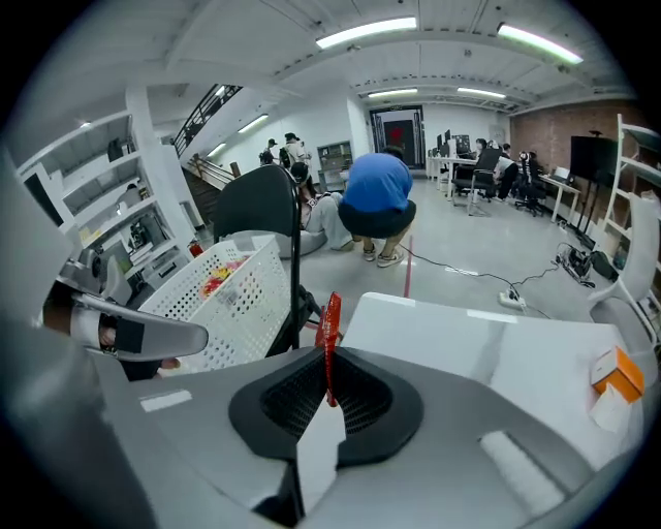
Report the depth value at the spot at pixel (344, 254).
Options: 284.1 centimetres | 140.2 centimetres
140.2 centimetres
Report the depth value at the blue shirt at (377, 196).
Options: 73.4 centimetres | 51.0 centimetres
73.4 centimetres
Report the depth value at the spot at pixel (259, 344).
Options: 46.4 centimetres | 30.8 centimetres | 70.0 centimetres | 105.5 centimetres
30.8 centimetres
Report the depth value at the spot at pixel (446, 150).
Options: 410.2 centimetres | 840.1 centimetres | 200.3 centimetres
200.3 centimetres
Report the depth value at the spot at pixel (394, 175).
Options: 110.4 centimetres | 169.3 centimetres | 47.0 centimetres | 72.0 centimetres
72.0 centimetres
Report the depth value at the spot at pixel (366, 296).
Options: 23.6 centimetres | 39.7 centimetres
39.7 centimetres
